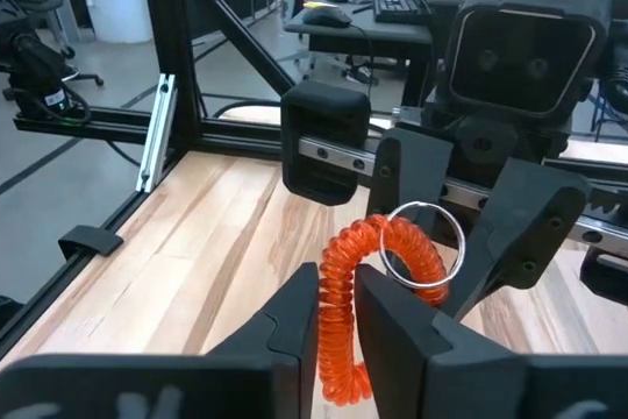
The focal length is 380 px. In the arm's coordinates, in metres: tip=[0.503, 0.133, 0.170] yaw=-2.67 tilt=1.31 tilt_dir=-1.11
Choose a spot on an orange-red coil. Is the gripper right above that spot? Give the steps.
Orange-red coil: pixel (343, 377)
Spot straight below the gripper: (337, 276)
Error right in the picture ≈ 0.004 m
Error up in the picture ≈ -0.019 m
Picture right, in the arm's axes = (cos(yaw), sin(yaw)) = (cos(-2.67), sin(-2.67)) = (-0.891, -0.454)
Picture up, in the arm's axes = (-sin(yaw), cos(yaw)) = (0.454, -0.891)
Move = error right · picture right + error up · picture up = 0.004 · (-0.891, -0.454) + (-0.019) · (0.454, -0.891) = (-0.012, 0.015) m
New position = tip + move = (0.503, 0.133) + (-0.012, 0.015) = (0.491, 0.148) m
Distance to move = √((-0.012)² + 0.015²) = 0.019 m
Lined up (within 0.02 m)? 0.019 < 0.02, so yes
